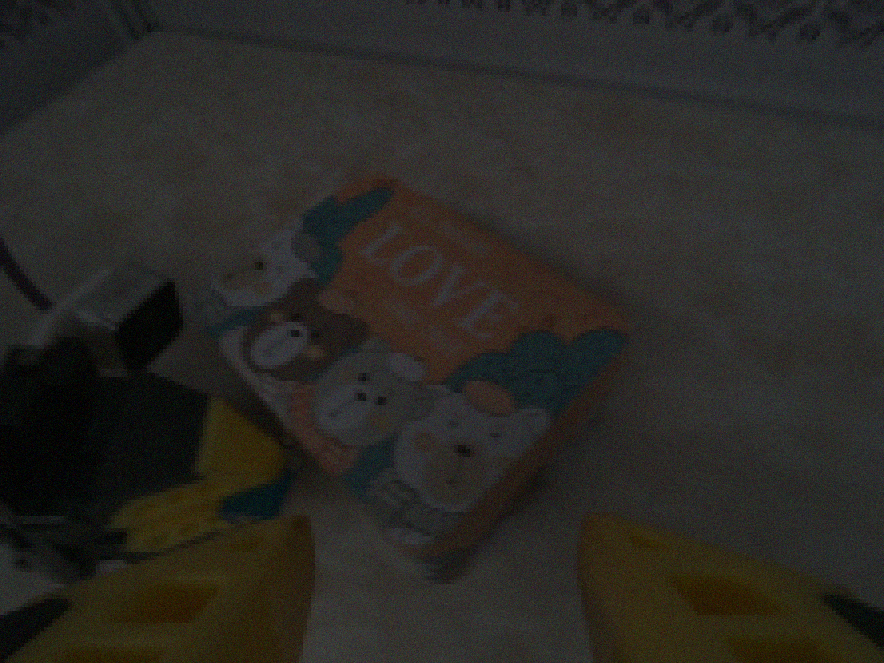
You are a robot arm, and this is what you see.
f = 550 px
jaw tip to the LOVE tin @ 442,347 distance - 0.14 m
